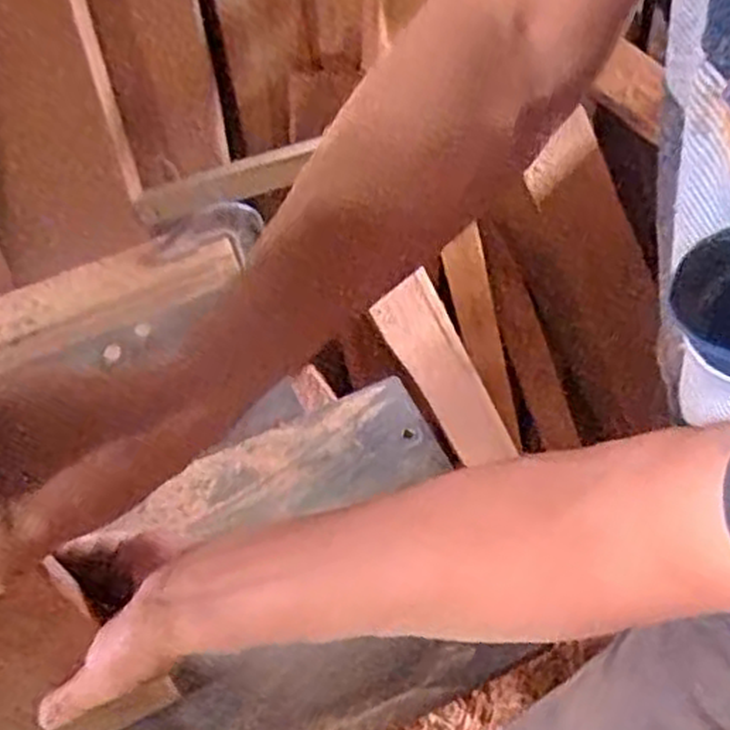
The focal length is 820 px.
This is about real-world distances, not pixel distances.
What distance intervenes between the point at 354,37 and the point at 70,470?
0.73 m

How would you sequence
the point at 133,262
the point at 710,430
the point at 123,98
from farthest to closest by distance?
1. the point at 123,98
2. the point at 133,262
3. the point at 710,430

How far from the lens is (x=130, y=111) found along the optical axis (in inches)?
36.81

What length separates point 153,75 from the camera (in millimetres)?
936

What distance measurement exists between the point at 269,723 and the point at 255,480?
193 mm

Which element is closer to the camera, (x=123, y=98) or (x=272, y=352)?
(x=272, y=352)

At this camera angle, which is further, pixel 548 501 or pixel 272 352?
pixel 272 352

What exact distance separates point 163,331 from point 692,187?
534mm

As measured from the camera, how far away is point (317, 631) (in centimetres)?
39.5

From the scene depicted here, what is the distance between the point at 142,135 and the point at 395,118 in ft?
2.06

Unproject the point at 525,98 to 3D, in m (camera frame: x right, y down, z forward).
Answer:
(0.073, -0.119, 0.379)

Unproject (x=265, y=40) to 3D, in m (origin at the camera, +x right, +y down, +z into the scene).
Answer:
(-0.106, -0.350, 0.949)

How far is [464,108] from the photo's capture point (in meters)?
0.38

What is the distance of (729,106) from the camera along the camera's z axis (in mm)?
304

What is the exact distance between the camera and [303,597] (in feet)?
1.31

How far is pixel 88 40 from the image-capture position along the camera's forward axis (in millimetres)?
906

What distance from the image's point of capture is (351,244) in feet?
1.29

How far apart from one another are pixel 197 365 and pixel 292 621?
0.13 m

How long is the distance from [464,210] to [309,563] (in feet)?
0.61

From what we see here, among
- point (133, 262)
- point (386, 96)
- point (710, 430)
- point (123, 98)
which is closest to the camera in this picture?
point (710, 430)

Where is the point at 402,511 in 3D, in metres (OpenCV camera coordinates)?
(0.018, 0.070, 0.385)

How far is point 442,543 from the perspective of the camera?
36.3 centimetres

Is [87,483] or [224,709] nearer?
[87,483]
